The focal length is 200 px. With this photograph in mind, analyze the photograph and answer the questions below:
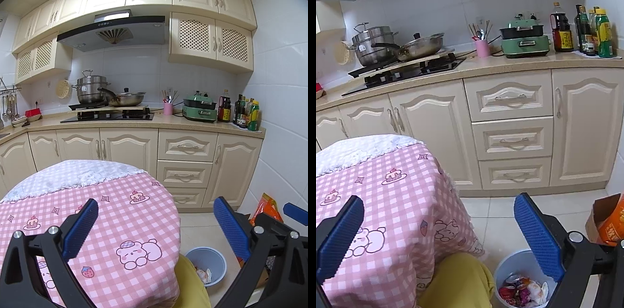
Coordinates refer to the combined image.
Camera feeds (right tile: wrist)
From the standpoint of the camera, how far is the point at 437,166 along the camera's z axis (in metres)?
0.454

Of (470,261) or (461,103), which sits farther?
(461,103)

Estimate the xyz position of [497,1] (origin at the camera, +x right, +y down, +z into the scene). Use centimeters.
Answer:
(22.6, -99.2, 106.9)

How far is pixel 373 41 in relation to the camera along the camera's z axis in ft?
3.406

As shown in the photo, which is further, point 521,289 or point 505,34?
point 505,34

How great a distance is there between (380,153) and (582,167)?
3.401 feet

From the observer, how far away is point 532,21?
809mm

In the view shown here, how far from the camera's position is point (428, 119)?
1.022m

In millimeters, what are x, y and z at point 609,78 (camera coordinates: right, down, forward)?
(673, -331, 748)

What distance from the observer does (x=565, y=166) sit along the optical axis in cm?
105.2

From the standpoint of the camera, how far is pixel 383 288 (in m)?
0.211

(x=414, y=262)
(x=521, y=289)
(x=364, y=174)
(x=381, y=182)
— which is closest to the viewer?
(x=414, y=262)

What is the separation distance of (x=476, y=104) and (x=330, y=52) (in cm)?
154.9

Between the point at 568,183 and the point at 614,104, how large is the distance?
1.717ft

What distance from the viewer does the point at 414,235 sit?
27.3cm

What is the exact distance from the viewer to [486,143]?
104.7cm

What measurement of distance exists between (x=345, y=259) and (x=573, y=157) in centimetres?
108.6
